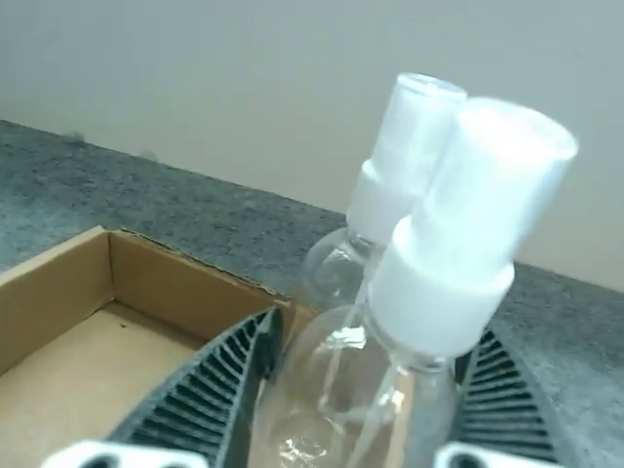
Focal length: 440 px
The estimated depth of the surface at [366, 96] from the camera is 31.7 centimeters.
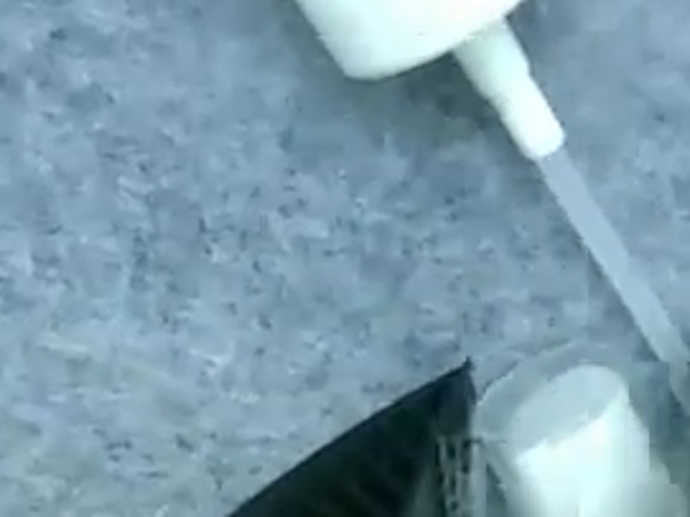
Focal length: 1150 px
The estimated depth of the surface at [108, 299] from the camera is 13.4 centimeters.
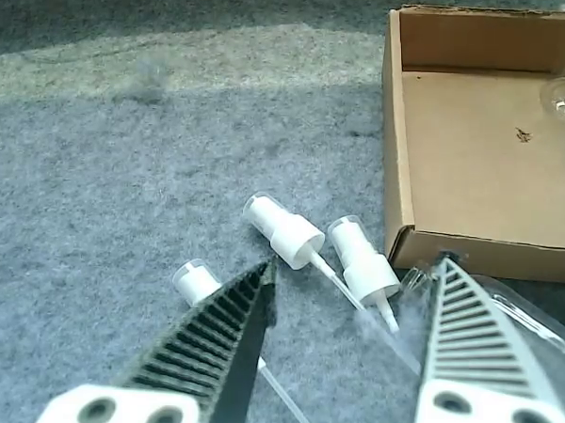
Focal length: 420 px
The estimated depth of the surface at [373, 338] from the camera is 19.6 centimeters.
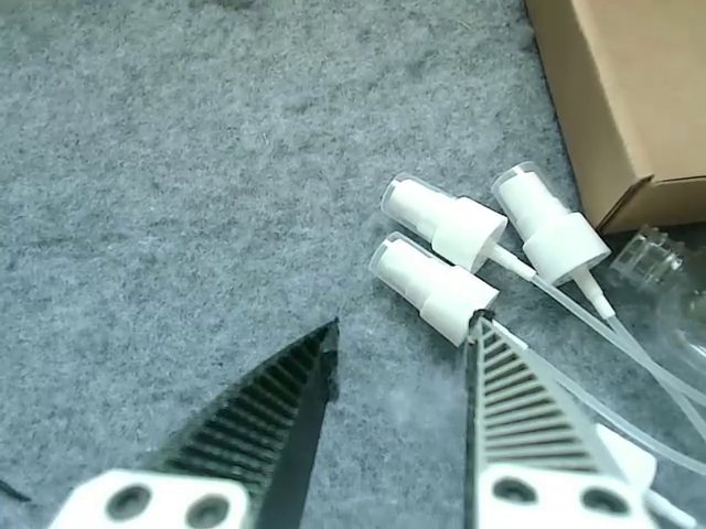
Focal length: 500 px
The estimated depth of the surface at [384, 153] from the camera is 20.0 centimeters.
